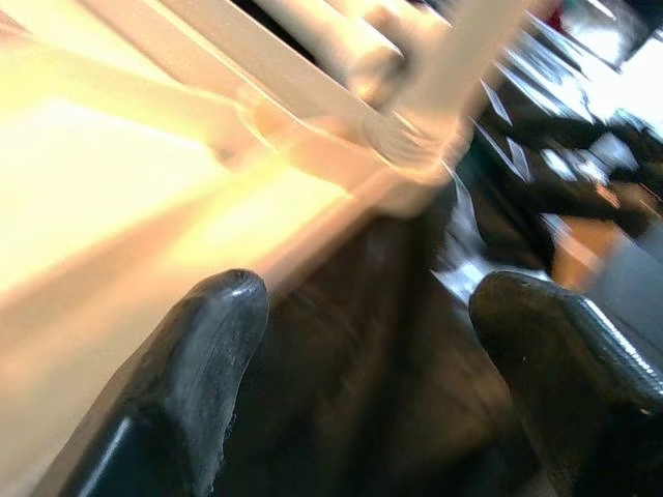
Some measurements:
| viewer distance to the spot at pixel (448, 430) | 18.7 centimetres |
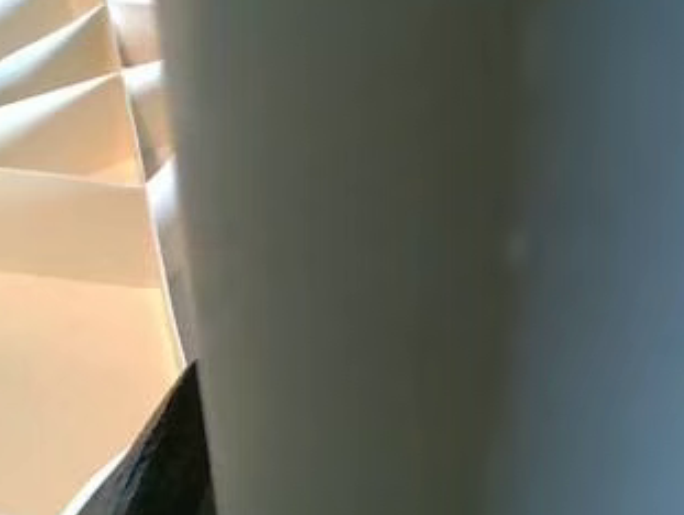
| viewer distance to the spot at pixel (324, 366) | 5.6 centimetres |
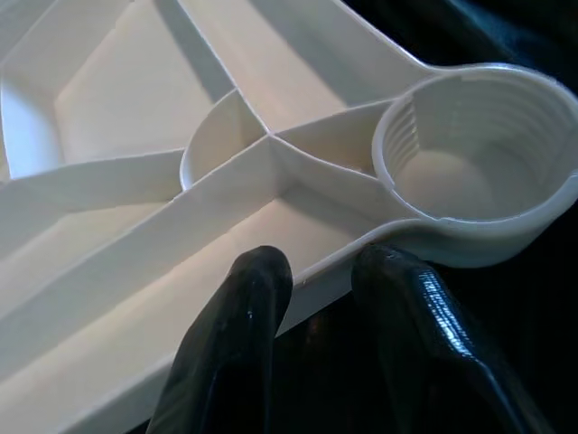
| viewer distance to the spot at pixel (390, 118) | 11.9 centimetres |
